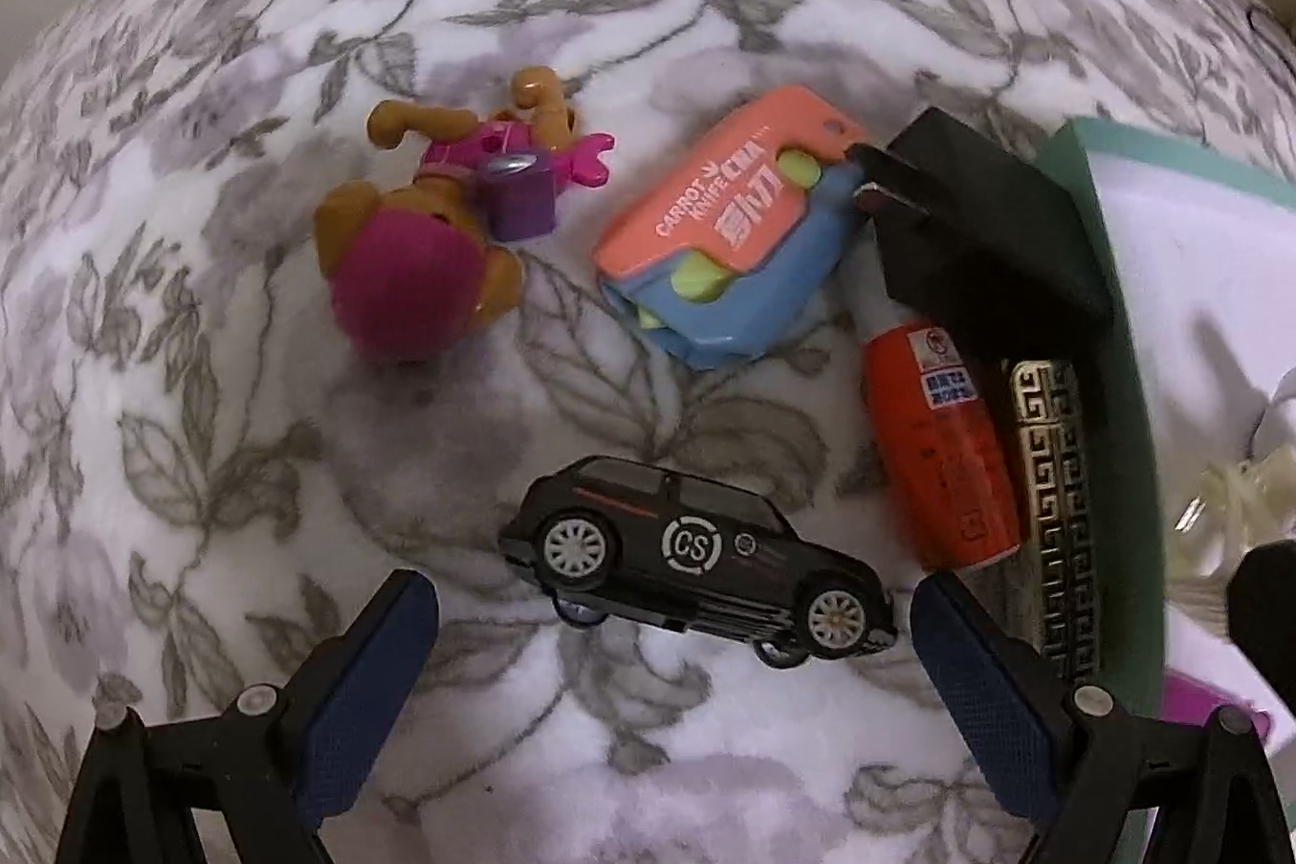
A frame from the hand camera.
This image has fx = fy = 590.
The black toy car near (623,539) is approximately 26 mm in width.
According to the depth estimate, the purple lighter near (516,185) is 115 mm from the camera.
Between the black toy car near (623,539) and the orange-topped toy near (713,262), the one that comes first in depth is the black toy car.
